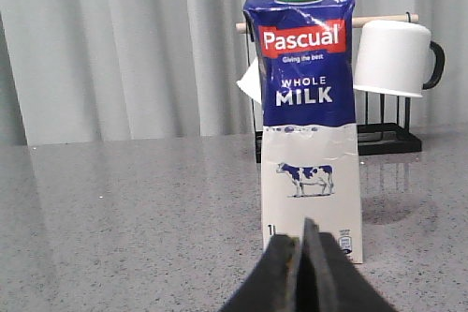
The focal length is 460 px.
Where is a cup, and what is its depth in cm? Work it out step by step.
Location: (394, 49)
Edge pixels: (395, 95), (405, 23)
Span in pixels = sqrt((405 - 395)^2 + (95 - 23)^2) = 73 px
Physical span: about 8.7 cm
Distance = focal length * physical span / span in pixels = 460 * 8.7 / 73 = 54.8 cm
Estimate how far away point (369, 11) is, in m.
0.748
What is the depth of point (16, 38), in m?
0.730
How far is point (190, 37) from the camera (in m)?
0.755
